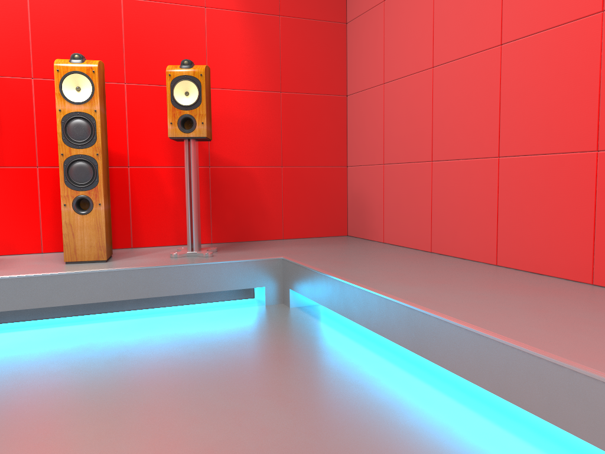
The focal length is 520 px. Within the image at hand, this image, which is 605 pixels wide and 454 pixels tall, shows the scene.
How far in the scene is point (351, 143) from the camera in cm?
370

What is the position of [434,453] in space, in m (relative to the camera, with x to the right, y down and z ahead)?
(0.32, 0.54, 1.26)

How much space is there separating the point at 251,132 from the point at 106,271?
1447mm

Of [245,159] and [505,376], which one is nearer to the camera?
[505,376]

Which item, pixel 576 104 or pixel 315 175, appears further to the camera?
pixel 315 175

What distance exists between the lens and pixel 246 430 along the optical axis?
1.38 metres

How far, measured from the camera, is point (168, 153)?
3286mm

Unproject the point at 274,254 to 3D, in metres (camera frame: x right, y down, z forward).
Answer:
(-0.16, 0.15, 2.90)

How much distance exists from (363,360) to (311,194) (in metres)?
1.92

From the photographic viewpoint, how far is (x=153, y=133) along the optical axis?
3.24 m

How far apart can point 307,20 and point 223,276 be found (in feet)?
6.35

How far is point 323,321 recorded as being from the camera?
96.4 inches

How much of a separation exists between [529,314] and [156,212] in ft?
7.77

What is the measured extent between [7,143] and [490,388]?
2.81 meters

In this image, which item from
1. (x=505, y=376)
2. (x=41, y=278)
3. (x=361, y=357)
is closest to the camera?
(x=505, y=376)

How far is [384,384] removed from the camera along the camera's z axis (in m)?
1.68

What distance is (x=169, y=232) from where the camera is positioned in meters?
3.32

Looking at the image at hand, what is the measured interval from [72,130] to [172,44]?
983 millimetres

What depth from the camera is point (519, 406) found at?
1.28 m

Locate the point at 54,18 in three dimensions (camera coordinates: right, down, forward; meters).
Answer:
(-1.42, -1.19, 2.99)

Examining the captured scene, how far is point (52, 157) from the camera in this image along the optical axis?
9.97ft

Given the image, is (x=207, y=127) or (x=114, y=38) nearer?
(x=207, y=127)

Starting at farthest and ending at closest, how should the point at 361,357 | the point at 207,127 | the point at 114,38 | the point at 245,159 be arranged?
the point at 245,159 > the point at 114,38 > the point at 207,127 > the point at 361,357
